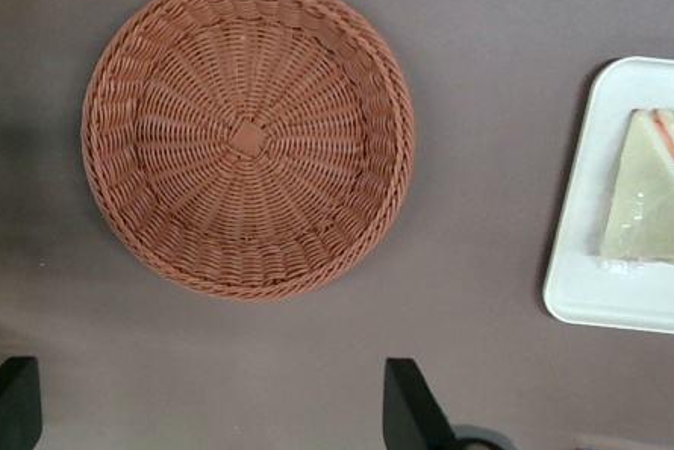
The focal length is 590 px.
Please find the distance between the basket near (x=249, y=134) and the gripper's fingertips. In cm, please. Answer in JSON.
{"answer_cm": 40.8}
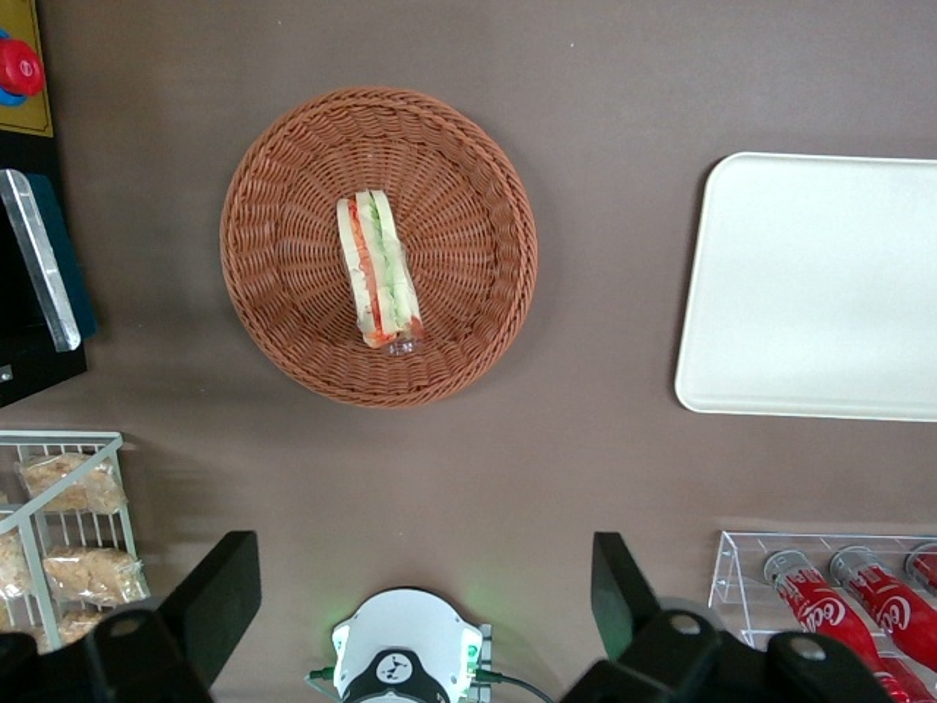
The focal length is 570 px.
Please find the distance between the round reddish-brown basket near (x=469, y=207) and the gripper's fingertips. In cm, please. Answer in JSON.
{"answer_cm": 43.2}
